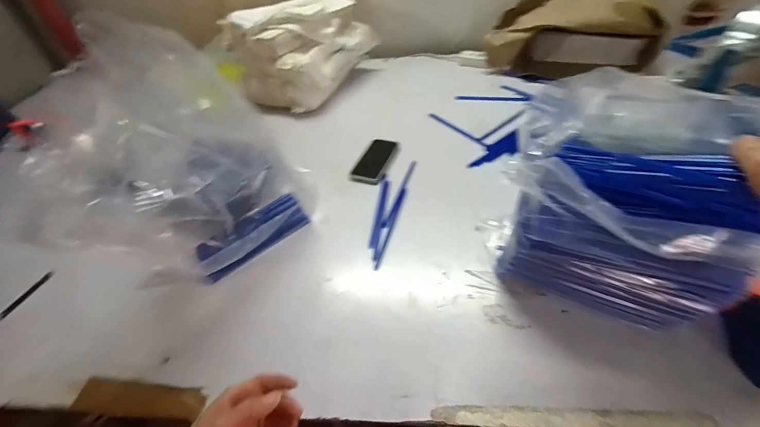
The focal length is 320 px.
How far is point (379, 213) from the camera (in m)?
0.66
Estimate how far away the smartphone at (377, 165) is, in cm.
78.5
